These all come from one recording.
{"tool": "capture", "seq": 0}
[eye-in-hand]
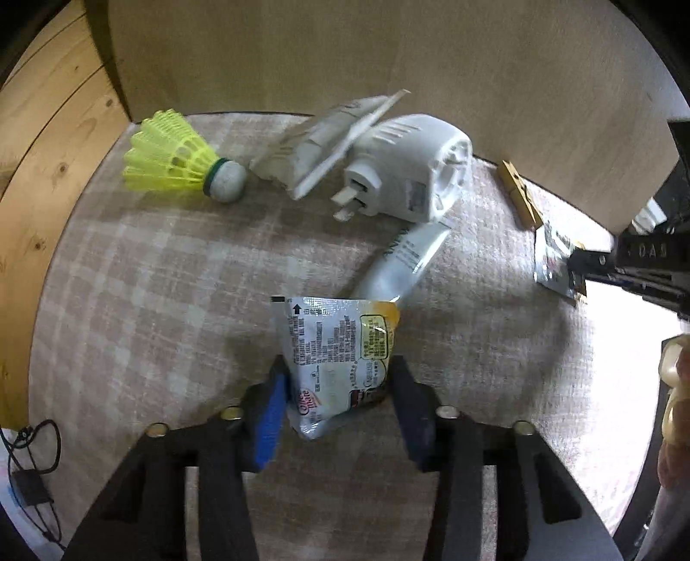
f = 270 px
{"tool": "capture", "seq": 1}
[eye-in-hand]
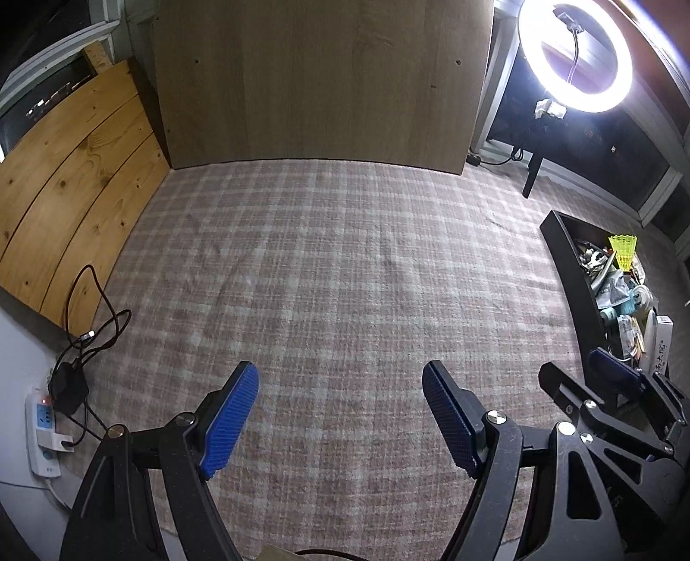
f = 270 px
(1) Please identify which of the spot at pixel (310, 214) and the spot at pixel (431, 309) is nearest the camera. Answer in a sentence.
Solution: The spot at pixel (431, 309) is closest.
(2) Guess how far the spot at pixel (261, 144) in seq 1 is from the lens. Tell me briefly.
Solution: 43 cm.
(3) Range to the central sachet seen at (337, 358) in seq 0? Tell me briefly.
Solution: About 9 cm.
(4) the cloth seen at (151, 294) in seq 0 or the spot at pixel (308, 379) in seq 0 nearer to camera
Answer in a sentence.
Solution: The closer one is the spot at pixel (308, 379) in seq 0.
